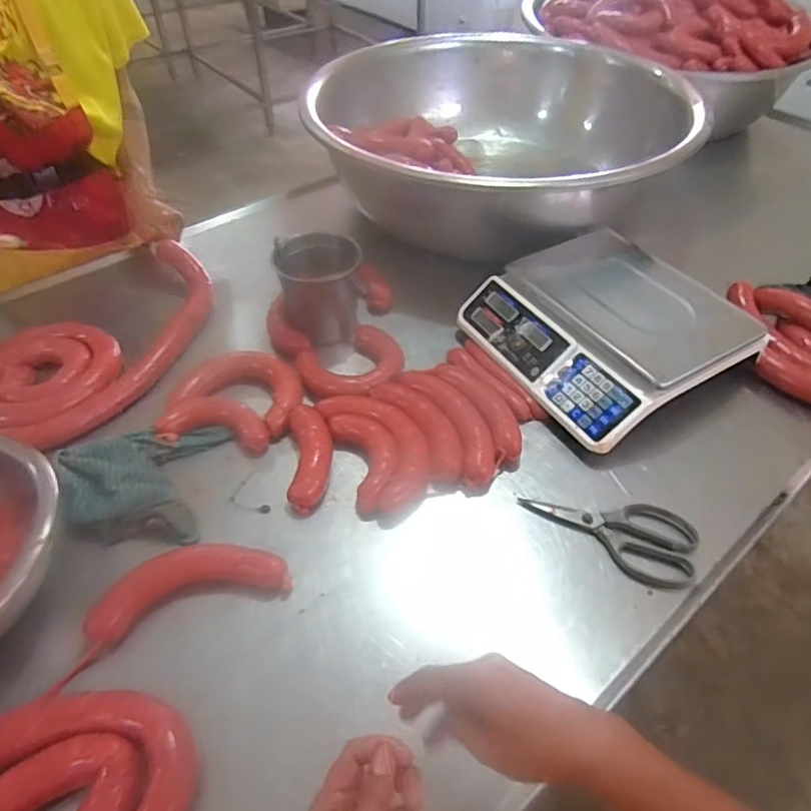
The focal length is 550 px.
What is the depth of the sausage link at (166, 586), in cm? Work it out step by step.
Endpoints: (47, 692), (291, 585)
True span: about 28.8 cm
Apparent span = sqrt((291 - 47)^2 + (692 - 585)^2) = 266 px
Depth = focal length * true span / apparent span = 550 * 28.8 / 266 = 59.5 cm
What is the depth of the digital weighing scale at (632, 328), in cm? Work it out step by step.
Endpoints: (458, 315), (768, 336)
True span: about 46.9 cm
Apparent span = sqrt((768 - 458)^2 + (336 - 315)^2) = 311 px
Depth = focal length * true span / apparent span = 550 * 46.9 / 311 = 82.9 cm
